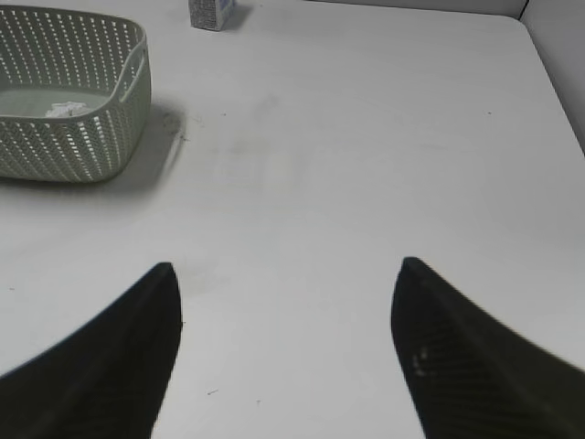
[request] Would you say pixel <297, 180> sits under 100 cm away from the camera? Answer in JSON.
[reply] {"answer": true}
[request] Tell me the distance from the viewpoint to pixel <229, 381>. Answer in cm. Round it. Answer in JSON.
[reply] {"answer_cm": 30}
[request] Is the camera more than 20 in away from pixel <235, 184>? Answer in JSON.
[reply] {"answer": false}
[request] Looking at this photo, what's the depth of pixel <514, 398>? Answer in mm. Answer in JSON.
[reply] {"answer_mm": 63}
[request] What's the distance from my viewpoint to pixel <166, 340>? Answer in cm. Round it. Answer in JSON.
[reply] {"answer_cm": 11}
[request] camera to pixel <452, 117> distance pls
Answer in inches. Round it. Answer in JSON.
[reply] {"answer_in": 19}
